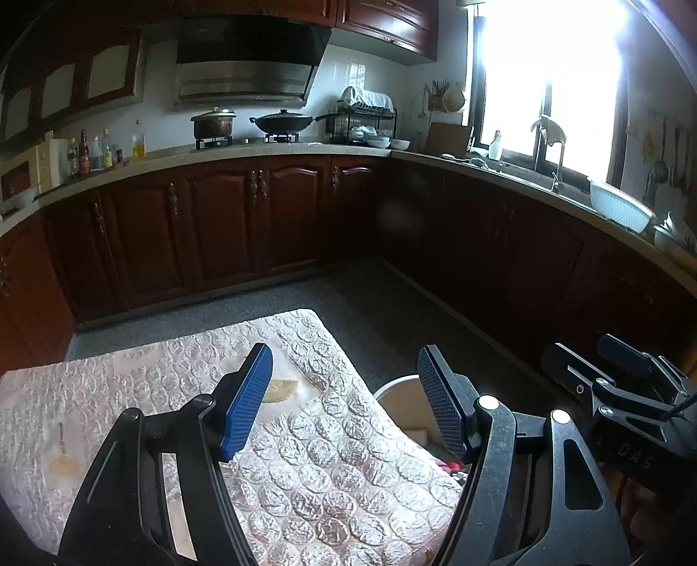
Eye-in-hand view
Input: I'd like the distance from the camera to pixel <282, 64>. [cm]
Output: Pixel <282, 64> sits about 124.4 cm away.
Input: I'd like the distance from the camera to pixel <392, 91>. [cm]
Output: Pixel <392, 91> sits about 182.3 cm away.
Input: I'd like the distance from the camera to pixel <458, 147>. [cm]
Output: Pixel <458, 147> sits about 159.5 cm away.
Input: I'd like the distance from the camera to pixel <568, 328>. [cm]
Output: Pixel <568, 328> sits about 81.9 cm away.
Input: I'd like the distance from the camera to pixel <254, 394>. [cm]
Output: Pixel <254, 394> sits about 9.4 cm away.
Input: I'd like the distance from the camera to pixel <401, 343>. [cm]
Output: Pixel <401, 343> sits about 123.5 cm away.
